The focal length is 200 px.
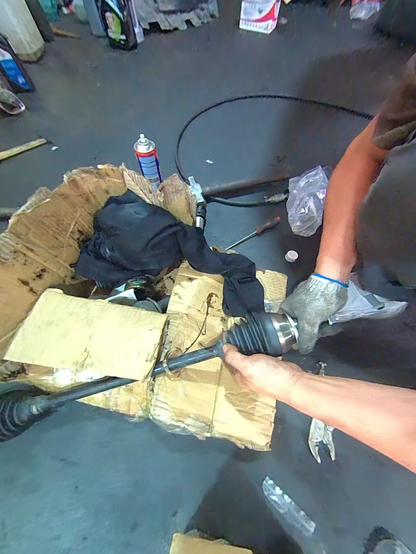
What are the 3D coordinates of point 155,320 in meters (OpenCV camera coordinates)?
(-0.105, 0.087, 0.395)

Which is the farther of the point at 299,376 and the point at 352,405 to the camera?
the point at 299,376

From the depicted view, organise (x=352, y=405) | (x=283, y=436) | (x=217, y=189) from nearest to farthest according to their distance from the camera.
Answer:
(x=352, y=405)
(x=283, y=436)
(x=217, y=189)

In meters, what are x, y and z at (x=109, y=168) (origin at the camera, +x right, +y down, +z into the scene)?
(-0.205, -0.227, 0.411)

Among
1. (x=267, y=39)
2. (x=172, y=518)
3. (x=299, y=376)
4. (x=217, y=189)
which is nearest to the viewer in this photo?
(x=299, y=376)

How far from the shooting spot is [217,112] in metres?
1.07

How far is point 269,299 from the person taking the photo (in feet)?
1.73

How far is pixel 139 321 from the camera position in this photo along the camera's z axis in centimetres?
39.3

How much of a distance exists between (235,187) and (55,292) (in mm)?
626

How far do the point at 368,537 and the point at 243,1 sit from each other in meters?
2.99

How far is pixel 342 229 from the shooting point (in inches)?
12.88

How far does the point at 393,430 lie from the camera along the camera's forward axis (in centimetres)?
20.9

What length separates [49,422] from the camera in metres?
0.41

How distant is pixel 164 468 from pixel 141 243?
445 mm

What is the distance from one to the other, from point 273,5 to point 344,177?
245.3cm

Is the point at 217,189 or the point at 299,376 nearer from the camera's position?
the point at 299,376

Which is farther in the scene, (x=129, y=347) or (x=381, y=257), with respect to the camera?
(x=129, y=347)

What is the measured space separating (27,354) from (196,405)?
30.7cm

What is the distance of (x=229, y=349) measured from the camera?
31.7 centimetres

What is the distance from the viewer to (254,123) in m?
1.20

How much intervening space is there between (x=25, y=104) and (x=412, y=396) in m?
1.77

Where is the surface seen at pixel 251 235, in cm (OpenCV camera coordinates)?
(14.2, -13.3, 63.6)

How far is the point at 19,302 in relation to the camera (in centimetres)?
36.1
